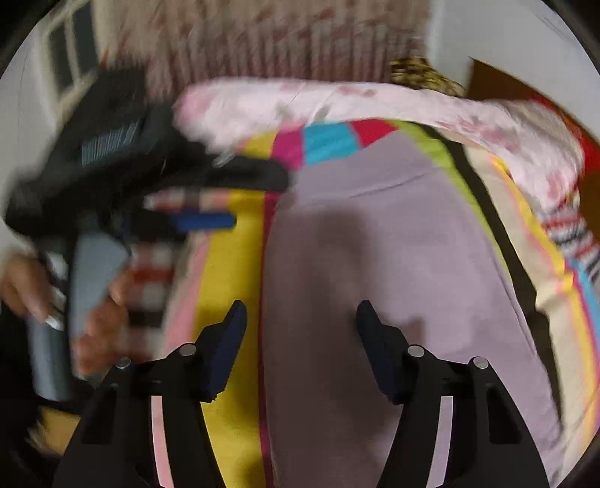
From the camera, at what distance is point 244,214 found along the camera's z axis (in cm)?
17.9

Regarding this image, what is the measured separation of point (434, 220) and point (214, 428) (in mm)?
193

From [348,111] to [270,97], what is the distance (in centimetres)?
17.6

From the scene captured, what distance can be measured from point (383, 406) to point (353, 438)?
2.3 cm

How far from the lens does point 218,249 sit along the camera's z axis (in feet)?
0.53

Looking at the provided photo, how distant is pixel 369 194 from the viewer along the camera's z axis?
0.17 metres

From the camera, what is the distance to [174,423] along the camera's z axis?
4.2 centimetres

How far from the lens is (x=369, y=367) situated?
0.10 m

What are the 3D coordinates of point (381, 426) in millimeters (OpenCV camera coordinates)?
(41, 89, 85)

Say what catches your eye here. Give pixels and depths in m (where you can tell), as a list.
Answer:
- striped curtain [281,41]
- pants [394,270]: 0.132 m

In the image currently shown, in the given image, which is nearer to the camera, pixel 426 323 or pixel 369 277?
pixel 426 323

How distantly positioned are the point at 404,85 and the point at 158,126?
1.73 m

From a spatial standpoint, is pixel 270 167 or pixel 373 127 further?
pixel 373 127

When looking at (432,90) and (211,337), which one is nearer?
(211,337)

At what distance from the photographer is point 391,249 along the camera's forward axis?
0.14m

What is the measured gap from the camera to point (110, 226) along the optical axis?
9.9cm

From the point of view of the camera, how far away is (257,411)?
0.10 metres

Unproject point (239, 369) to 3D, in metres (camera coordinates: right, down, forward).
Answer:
(-0.032, 0.065, 0.111)
